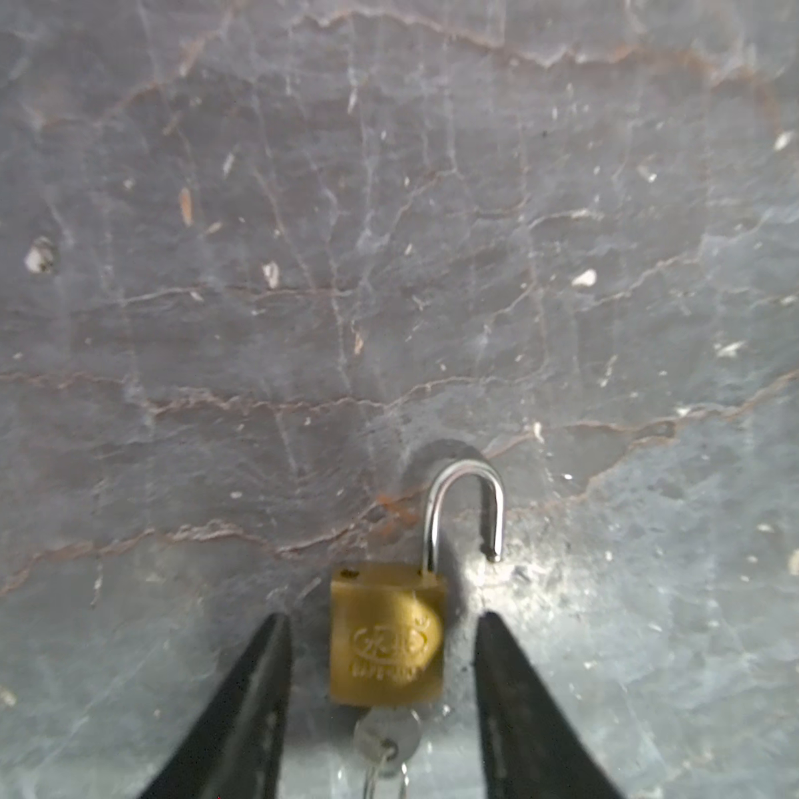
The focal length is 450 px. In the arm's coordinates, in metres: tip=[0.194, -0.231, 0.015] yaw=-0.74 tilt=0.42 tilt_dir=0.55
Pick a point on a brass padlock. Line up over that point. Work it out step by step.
Brass padlock: pixel (383, 643)
Where the gripper would land: (374, 644)
Gap right in the image ~ 0.002 m
Gap up in the image ~ 0.001 m
Image right, in the arm's axes = (cos(yaw), sin(yaw)) = (cos(-0.74), sin(-0.74)) = (0.738, -0.674)
Image up, in the arm's axes = (-sin(yaw), cos(yaw)) = (0.674, 0.738)
Move = gap right * image right + gap up * image up = 0.002 * (0.738, -0.674) + 0.001 * (0.674, 0.738) = (0.002, -0.001) m
Goal = tip + move = (0.194, -0.231) + (0.002, -0.001) = (0.196, -0.232) m
Length of the move = sqrt(0.002**2 + (-0.001)**2) = 0.002 m
Lined up already (within 0.02 m)? 0.002 < 0.02, so yes
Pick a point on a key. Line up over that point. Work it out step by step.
Key: pixel (387, 736)
Where the gripper would land: (374, 644)
Gap right in the image ~ 0.004 m
Gap up in the image ~ -0.028 m
Image right, in the arm's axes = (cos(yaw), sin(yaw)) = (cos(-0.74), sin(-0.74)) = (0.738, -0.674)
Image up, in the arm's axes = (-sin(yaw), cos(yaw)) = (0.674, 0.738)
Move = gap right * image right + gap up * image up = 0.004 * (0.738, -0.674) + (-0.028) * (0.674, 0.738) = (-0.016, -0.023) m
Goal = tip + move = (0.194, -0.231) + (-0.016, -0.023) = (0.178, -0.254) m
Length of the move = sqrt((-0.016)**2 + (-0.023)**2) = 0.028 m
Lined up already (within 0.02 m)? 0.028 >= 0.02, so no
